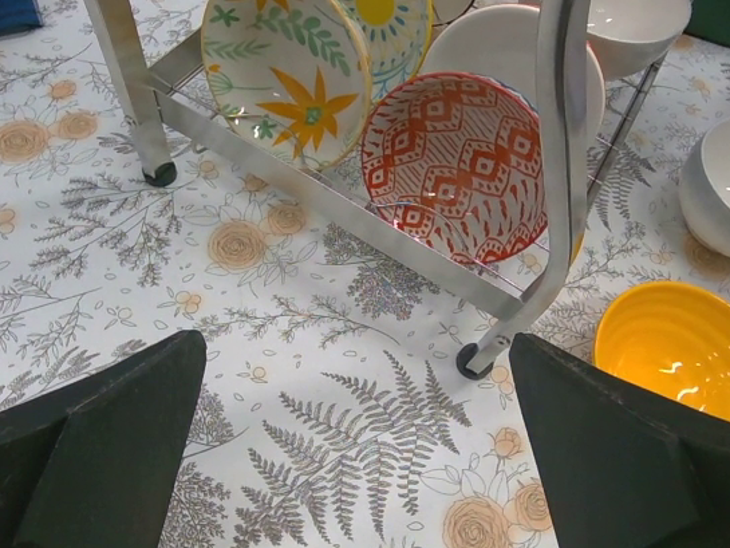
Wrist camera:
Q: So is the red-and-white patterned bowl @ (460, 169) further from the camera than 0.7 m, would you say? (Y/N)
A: N.
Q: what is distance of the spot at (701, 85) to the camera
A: 0.511 m.
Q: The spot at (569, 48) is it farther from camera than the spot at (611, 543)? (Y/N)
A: Y.
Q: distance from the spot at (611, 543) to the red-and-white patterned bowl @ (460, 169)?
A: 0.265 m.
